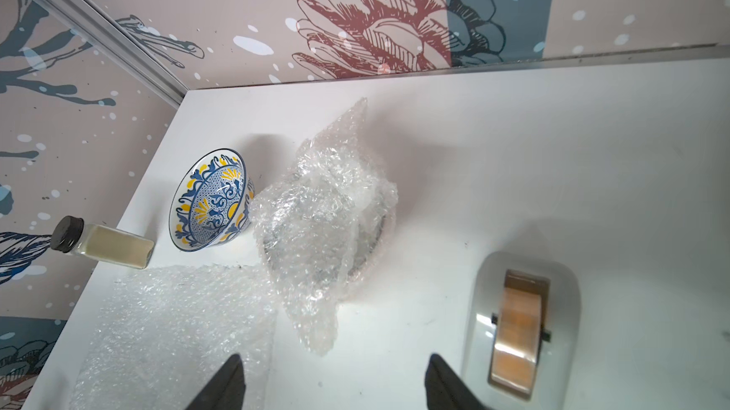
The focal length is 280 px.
With the bubble wrap seen at (324, 216) as the goal, is the required motion of the bowl seen at (209, 213) to the left or to the right in the image? right
If the robot picked up the bubble wrap seen at (324, 216) and carried it to the bowl seen at (209, 213), would that object end up farther from the camera or closer to it than where it started? farther
